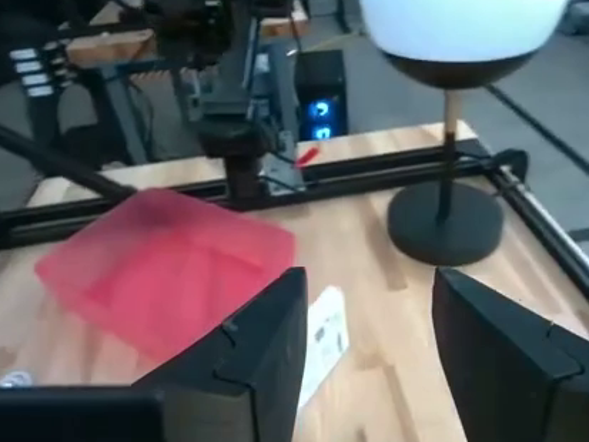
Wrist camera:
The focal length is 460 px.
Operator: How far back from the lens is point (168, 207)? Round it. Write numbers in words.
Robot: sixty-seven centimetres
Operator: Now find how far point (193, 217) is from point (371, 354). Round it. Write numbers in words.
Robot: thirty-one centimetres
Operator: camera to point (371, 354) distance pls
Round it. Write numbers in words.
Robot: forty-eight centimetres
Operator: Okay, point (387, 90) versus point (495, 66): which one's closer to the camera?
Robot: point (495, 66)
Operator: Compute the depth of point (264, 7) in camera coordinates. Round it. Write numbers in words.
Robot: forty centimetres
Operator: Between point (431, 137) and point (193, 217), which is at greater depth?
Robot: point (431, 137)
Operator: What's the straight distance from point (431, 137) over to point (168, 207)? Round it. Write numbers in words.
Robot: forty-six centimetres
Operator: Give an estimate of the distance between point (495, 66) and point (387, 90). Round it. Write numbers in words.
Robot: two hundred eighty-nine centimetres
